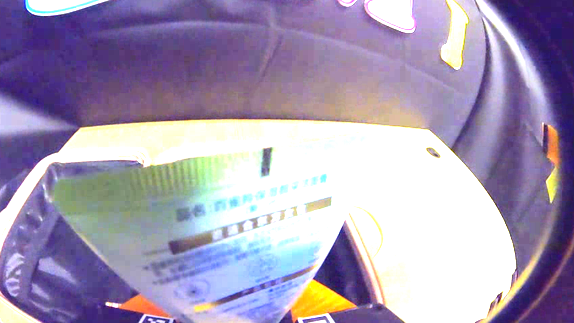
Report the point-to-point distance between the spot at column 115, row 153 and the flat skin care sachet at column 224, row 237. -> 13in.
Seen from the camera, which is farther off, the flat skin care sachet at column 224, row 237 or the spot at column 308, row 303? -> The spot at column 308, row 303.
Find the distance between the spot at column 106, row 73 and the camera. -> 10in.
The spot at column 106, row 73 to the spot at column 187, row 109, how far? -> 8in.
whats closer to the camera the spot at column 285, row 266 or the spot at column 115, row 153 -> The spot at column 285, row 266.
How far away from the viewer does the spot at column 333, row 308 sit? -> 3in.
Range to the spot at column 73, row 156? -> 9in.
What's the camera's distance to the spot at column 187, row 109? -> 16in.
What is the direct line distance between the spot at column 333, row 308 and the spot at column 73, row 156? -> 16in.
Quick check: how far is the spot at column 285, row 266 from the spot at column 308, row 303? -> 2in.
